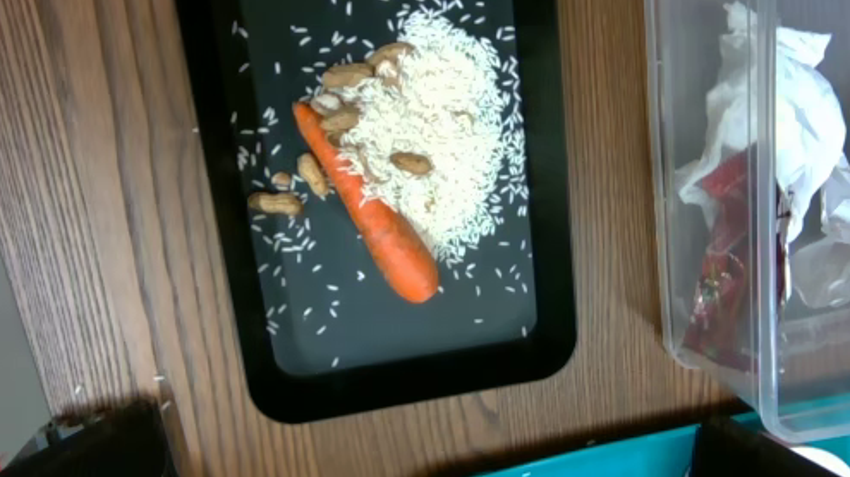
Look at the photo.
What is the separation between the fingertips and the black tray near column 546, row 273? I need it in cm. Return JSON.
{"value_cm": 26.6}
How far across, left or right, is the carrot near column 368, row 223 from the jaws? I need it in cm. Return JSON. Use signs: + is left.
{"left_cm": 3.3}
From the camera, how far is the carrot near column 368, row 223? I need it in cm. Return JSON.
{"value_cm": 30.4}
